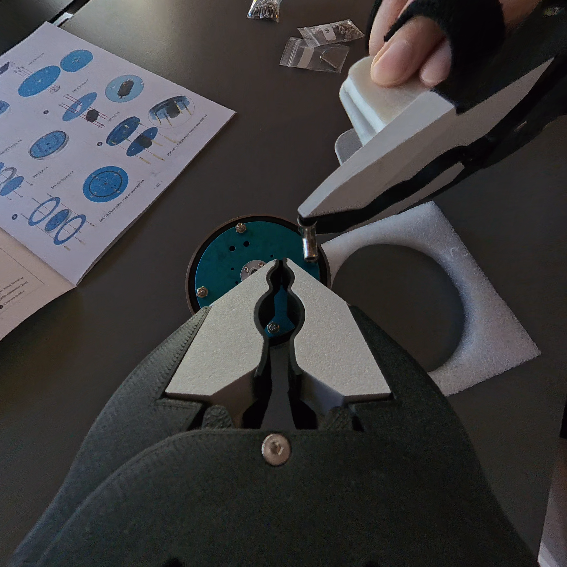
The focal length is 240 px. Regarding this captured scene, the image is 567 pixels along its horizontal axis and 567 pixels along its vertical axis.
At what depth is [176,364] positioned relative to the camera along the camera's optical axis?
7.3cm

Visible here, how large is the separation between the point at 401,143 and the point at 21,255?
10.86 inches

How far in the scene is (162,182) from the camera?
0.210 meters

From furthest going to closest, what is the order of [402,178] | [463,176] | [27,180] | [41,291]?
[27,180] → [41,291] → [463,176] → [402,178]

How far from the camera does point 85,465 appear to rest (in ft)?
0.168

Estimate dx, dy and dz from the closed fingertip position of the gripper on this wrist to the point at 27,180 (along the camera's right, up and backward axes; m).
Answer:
(-0.230, 0.078, -0.062)

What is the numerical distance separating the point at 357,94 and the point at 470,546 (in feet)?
0.473

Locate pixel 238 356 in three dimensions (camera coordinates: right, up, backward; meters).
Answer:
(-0.014, -0.023, -0.075)

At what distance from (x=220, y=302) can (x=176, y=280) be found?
0.335 feet

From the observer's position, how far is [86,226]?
0.198 m

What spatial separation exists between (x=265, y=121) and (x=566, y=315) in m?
0.281

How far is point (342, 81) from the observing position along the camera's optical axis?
23.7 centimetres

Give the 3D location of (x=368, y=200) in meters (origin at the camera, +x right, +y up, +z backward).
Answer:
(0.037, 0.037, -0.105)

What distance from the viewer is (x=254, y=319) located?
9.0 centimetres

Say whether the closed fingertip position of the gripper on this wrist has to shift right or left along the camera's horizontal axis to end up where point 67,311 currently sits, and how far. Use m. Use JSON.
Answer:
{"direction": "left", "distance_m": 0.162}

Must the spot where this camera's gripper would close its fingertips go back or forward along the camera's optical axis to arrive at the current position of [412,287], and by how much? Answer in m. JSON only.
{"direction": "forward", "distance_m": 0.020}

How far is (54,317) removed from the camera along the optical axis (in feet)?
0.583

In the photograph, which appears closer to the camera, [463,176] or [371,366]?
[371,366]

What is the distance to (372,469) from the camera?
0.047 metres

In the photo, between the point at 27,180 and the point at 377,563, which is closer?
the point at 377,563

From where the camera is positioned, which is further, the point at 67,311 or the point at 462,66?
the point at 67,311

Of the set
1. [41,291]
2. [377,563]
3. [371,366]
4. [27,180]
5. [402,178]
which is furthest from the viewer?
[27,180]

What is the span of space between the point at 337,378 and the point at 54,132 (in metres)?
0.340

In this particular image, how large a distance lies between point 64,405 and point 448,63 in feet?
0.907

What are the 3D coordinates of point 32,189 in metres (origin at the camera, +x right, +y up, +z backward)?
(-0.224, 0.083, -0.212)

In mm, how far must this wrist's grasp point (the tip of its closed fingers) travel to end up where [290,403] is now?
92

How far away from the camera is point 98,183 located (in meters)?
0.212
